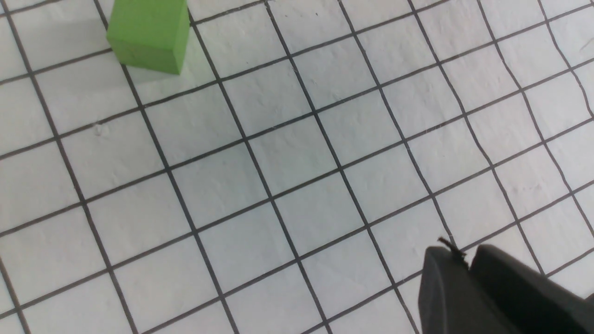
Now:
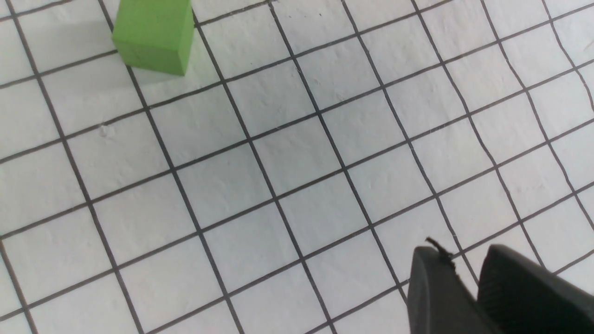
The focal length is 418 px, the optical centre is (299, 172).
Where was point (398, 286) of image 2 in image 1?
[394, 287]
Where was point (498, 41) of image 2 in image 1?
[494, 41]
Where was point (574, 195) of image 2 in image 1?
[571, 195]
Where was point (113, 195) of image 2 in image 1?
[107, 195]
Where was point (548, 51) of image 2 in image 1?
[544, 52]
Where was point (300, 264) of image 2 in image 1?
[295, 264]
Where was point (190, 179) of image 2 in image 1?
[185, 178]
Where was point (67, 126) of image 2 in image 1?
[61, 125]
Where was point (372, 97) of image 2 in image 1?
[369, 96]
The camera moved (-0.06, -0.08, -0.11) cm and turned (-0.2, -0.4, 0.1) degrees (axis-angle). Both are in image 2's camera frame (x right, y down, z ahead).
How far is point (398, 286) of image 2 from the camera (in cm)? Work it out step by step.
Same point in image 1: (394, 287)
Lens distortion: small
Corrected for the turn = (394, 287) rotated by (0.2, 0.4, -0.1) degrees = (397, 285)
Parallax in x = 397 - 398 = -1 px, too small to triangulate
Depth ≈ 25.0 cm
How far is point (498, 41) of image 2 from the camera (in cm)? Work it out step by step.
Same point in image 1: (494, 41)
Lens distortion: small
Corrected for the turn = (494, 41) rotated by (0.2, 0.4, -0.1) degrees = (498, 39)
Parallax in y = 39 - 41 = -2 px, too small to triangulate
Depth ≈ 28.9 cm
